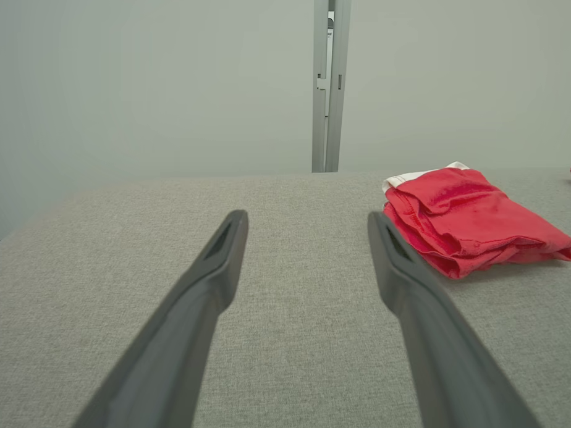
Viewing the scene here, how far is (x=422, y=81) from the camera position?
2.437ft

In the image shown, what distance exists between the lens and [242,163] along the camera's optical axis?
0.834m

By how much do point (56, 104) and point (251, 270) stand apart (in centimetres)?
75.3

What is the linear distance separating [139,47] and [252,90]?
0.269m

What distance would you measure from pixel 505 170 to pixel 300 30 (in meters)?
0.529

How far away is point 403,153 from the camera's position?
841mm

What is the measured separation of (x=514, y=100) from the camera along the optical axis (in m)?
0.775

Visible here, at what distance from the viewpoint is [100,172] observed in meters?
0.825

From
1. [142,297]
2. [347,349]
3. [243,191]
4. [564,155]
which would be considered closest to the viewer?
[347,349]

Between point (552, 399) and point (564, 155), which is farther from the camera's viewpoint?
point (564, 155)

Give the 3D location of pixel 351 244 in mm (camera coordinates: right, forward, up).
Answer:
(73, 329, -33)

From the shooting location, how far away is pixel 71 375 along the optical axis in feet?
0.726

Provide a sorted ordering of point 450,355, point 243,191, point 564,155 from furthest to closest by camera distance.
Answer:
1. point 564,155
2. point 243,191
3. point 450,355

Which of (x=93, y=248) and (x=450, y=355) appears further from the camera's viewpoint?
(x=93, y=248)

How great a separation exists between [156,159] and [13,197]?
17.12 inches

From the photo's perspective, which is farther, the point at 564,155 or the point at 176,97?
the point at 564,155

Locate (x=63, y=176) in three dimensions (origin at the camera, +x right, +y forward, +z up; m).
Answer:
(-0.604, 0.827, 0.102)

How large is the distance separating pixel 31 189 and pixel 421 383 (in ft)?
3.517

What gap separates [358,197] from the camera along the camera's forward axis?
42.2 centimetres

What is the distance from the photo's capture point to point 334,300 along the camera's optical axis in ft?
0.876

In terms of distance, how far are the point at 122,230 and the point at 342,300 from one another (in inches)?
11.02

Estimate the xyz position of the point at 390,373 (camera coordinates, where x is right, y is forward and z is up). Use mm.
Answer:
(76, 215, -115)

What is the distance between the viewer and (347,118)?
0.783 metres
